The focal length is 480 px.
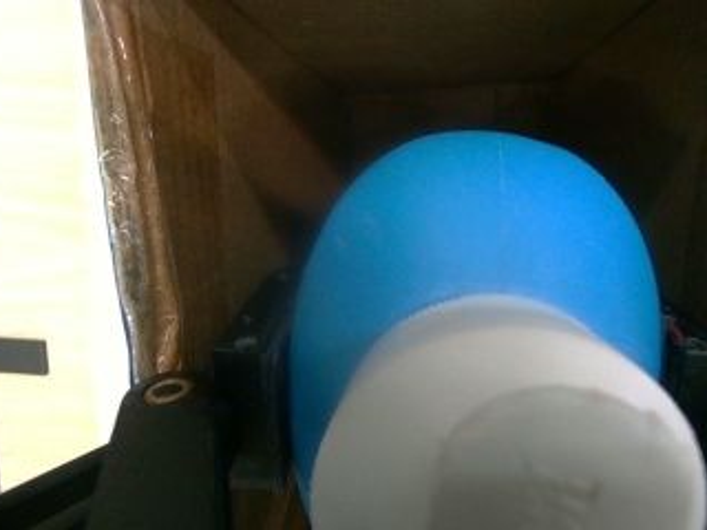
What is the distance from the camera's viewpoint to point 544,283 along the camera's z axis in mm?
71

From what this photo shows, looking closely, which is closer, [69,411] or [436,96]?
[436,96]

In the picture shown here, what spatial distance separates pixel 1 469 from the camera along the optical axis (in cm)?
31.0

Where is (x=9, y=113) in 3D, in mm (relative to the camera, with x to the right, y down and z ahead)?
(-181, -80, 272)

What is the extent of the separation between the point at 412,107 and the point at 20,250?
0.753 feet

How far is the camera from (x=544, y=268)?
2.80 inches

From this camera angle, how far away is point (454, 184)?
0.075m

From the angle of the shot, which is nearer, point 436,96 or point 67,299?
point 436,96

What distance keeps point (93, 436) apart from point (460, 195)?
0.978 ft

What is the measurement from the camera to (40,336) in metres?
0.291

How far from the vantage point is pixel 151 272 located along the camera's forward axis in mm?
92

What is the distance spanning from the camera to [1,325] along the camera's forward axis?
0.966 ft

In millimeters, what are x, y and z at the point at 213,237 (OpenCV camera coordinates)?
(-24, -5, 88)

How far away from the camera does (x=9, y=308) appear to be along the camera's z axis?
11.48 inches

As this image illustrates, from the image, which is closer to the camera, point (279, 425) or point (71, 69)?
point (279, 425)

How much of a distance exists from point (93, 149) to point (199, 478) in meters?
0.254

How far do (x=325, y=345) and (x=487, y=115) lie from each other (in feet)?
0.590

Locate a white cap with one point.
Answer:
(484, 321)
